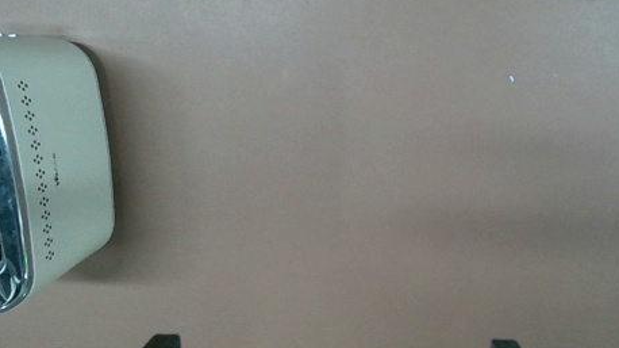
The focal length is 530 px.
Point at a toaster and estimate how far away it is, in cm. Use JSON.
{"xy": [20, 149], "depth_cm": 45.2}
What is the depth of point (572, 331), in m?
0.66
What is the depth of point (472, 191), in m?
0.62
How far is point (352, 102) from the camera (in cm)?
60.1
